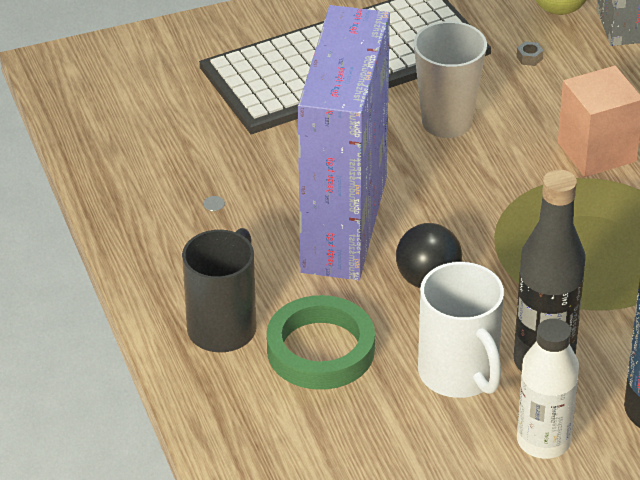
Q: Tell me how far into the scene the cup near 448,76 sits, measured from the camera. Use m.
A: 2.40
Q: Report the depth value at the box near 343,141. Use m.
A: 2.18
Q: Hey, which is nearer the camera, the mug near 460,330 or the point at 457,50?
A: mug near 460,330
